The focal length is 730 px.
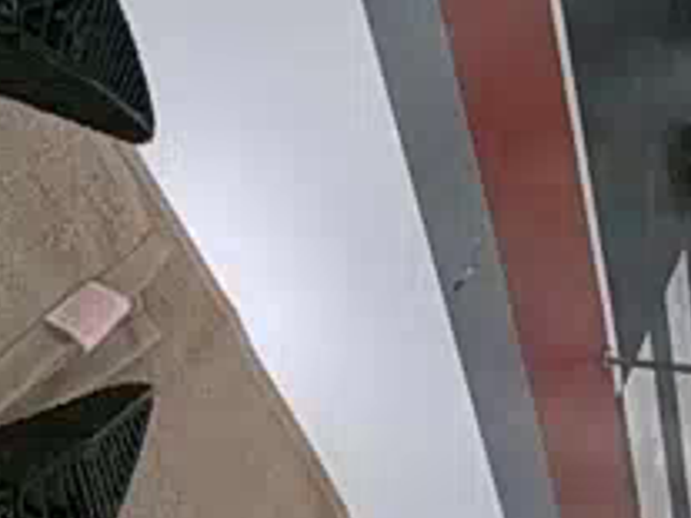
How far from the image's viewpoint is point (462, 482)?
62.3 centimetres

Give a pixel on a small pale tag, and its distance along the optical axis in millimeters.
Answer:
(88, 315), 313 millimeters

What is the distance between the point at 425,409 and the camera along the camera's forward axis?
1.882 ft

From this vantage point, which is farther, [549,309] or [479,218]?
[549,309]

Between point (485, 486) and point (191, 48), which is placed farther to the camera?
point (485, 486)

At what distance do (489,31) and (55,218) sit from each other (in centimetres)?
234.5

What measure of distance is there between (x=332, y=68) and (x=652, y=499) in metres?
4.321

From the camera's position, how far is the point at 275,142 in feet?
1.414

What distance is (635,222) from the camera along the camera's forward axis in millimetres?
3751

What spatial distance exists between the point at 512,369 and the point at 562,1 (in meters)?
1.524

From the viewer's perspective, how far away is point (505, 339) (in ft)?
8.543

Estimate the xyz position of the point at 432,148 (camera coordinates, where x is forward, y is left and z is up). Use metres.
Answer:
(2.198, -0.270, 0.336)

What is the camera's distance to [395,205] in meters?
0.530

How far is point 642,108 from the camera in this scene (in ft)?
12.424

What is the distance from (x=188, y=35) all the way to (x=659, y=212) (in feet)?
13.699

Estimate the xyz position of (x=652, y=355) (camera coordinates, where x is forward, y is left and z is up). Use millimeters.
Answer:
(4006, -1771, -558)

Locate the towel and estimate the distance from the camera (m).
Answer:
[225, 446], 0.397 m

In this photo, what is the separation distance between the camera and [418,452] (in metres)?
0.567

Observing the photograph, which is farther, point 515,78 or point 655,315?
point 655,315
